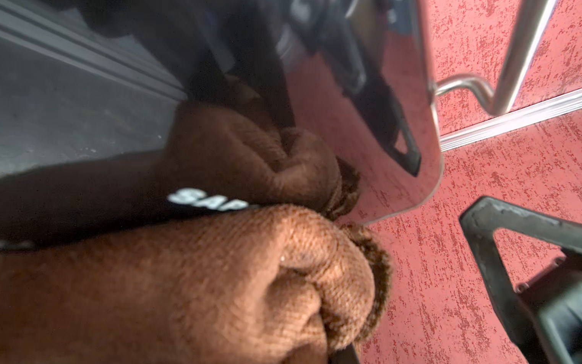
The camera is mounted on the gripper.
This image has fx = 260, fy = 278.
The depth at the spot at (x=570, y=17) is 445 mm.
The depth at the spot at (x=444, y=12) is 451 mm.
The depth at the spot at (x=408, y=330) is 626 mm.
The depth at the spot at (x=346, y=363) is 68 mm.
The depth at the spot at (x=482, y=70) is 551 mm.
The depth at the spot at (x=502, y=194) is 626 mm.
